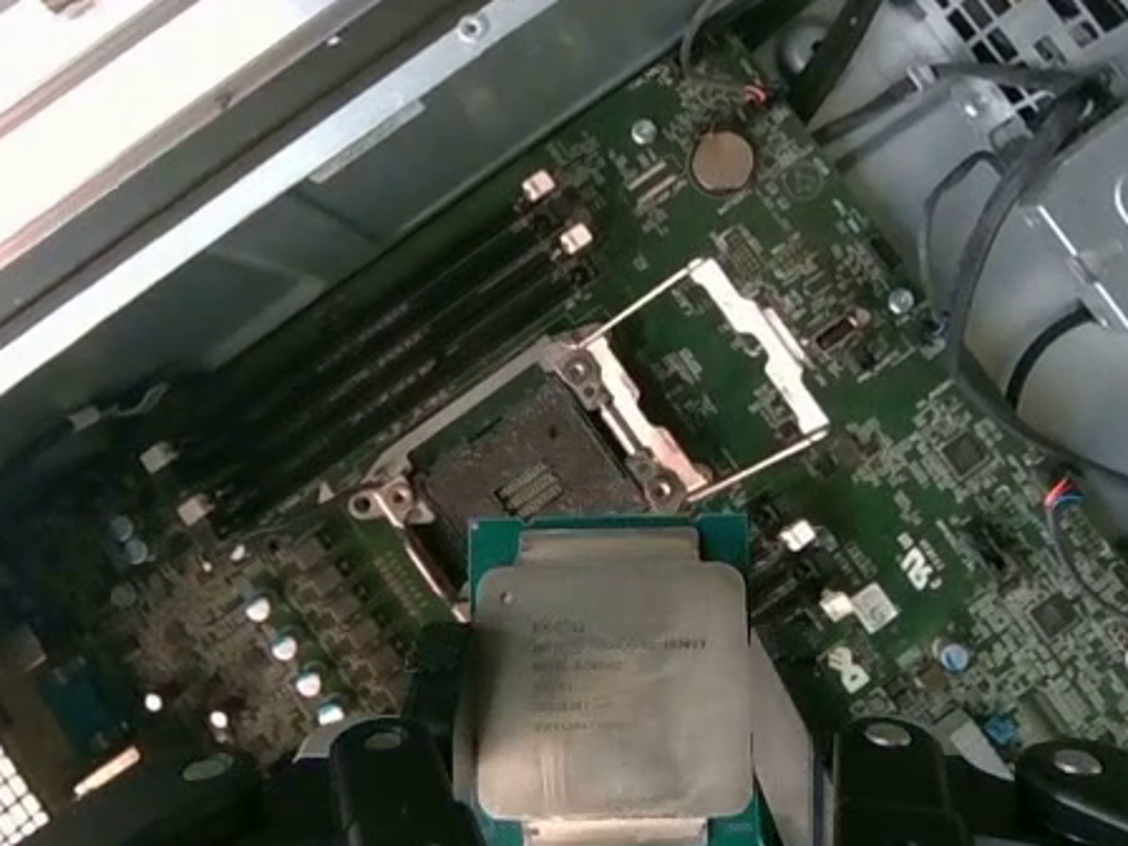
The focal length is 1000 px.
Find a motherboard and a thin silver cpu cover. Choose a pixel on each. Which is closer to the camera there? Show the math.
Motherboard: at (658, 321), depth ≈ 32.7 cm
Thin silver cpu cover: at (615, 711), depth ≈ 15.4 cm
Comparison: 15.4 < 32.7
Answer: thin silver cpu cover
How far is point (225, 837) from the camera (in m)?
0.10
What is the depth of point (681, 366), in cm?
32.6
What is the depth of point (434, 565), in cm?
32.0
